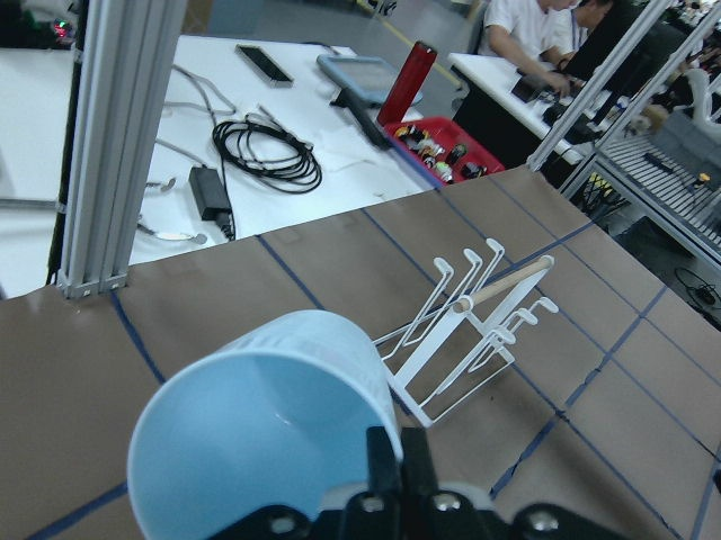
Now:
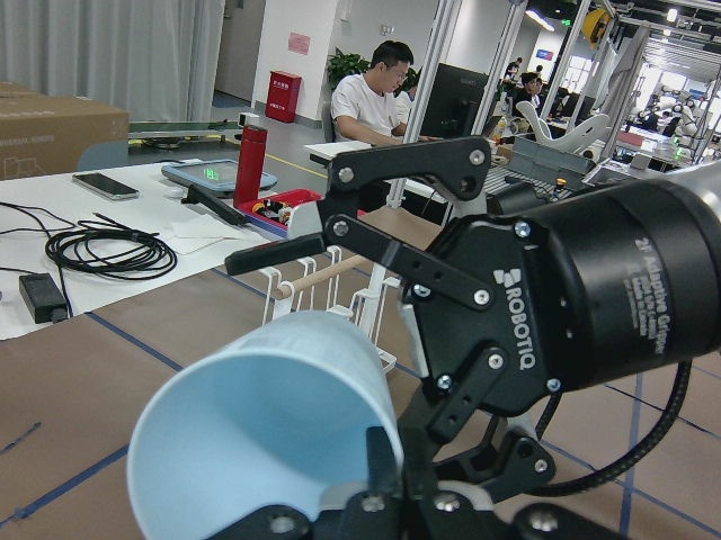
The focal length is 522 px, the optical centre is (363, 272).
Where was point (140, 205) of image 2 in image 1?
[293, 98]
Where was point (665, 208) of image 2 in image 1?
moved
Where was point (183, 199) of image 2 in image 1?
[332, 100]
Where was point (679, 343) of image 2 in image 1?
moved
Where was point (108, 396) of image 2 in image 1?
hidden
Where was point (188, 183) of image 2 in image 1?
[342, 86]
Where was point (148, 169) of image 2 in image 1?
[303, 51]
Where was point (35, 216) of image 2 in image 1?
[203, 90]
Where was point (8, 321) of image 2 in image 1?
[179, 212]
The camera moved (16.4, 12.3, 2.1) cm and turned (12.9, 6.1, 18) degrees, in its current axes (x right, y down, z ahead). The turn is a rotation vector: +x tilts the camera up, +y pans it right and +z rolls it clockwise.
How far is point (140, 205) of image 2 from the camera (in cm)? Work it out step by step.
Same point in image 1: (293, 98)
Lens distortion: small
Without the rotation = (293, 98) rotated by (-12.9, -6.1, -18) degrees = (208, 255)
Parallax in x = 208 - 140 = 68 px
Pixels from centre = 208 - 363 = -155 px
Depth = (focal length × move right - pixels from centre × move ahead) / parallax = (522 × 16.4 - (-155) × 2.1) / 68 = (8560.8 - (-325.5)) / 68 = 8886.3 / 68 = 130.7 cm
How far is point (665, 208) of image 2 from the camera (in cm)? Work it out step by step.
Same point in image 1: it moved, so can't triangulate
Depth by eye ≈ 18.6 cm
